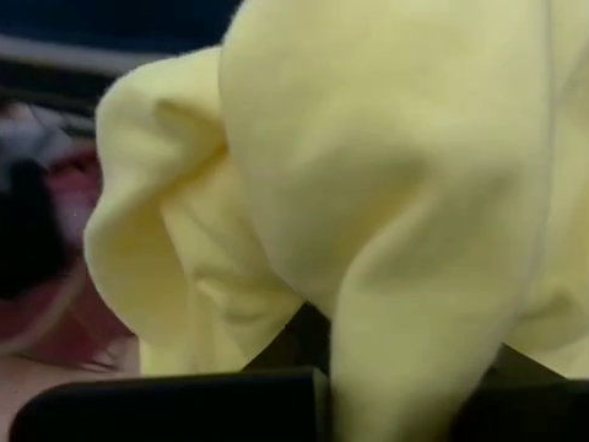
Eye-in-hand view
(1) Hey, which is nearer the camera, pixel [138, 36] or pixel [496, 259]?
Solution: Pixel [496, 259] is closer.
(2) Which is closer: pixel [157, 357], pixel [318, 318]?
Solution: Pixel [318, 318], by the look of it.
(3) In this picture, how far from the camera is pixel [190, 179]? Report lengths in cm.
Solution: Depth: 9.7 cm.
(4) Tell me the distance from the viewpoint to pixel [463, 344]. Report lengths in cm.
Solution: 5.9 cm from the camera.
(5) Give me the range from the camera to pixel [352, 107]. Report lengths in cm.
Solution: Approximately 6.3 cm.
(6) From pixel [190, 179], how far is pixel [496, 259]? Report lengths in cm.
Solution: Estimated: 7.0 cm.
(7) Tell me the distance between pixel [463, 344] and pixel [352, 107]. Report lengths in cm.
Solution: Roughly 4.1 cm.
